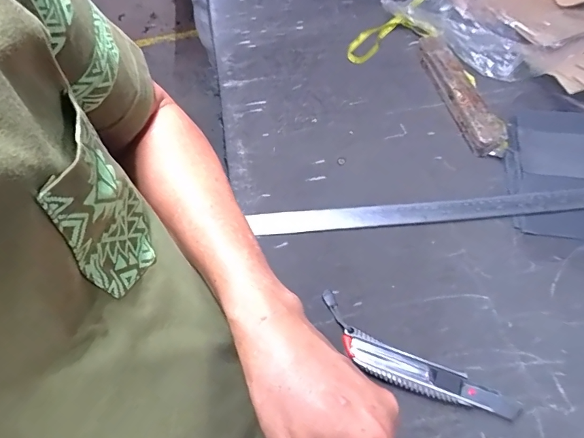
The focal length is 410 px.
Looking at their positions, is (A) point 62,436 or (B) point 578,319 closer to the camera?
(A) point 62,436

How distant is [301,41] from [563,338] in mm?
636

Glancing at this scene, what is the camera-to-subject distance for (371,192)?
54.3cm

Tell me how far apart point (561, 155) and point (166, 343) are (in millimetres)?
550

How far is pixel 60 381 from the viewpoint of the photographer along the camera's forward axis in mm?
189

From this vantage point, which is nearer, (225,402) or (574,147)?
(225,402)

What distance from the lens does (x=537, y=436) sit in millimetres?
371

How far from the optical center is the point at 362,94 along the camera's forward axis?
0.658 metres

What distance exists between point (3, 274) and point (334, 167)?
0.460 meters

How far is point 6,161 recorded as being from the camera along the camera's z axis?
0.509ft

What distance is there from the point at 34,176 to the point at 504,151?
1.817 ft

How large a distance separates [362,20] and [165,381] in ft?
2.492

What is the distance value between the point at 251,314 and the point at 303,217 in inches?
11.22

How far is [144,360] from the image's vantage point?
0.726ft

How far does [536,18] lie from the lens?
73.1cm

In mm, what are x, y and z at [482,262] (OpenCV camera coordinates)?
(219, 50, 468)

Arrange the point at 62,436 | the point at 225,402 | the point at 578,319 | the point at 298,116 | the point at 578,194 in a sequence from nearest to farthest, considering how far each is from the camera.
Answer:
the point at 62,436 → the point at 225,402 → the point at 578,319 → the point at 578,194 → the point at 298,116

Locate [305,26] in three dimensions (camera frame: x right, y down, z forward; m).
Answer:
(0.027, -0.382, 0.810)

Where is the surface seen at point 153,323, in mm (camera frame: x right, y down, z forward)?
(-79, 60, 234)

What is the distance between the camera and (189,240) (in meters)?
0.295

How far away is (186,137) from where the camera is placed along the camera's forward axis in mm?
341

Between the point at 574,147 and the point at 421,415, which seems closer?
the point at 421,415

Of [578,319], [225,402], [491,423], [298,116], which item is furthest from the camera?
[298,116]
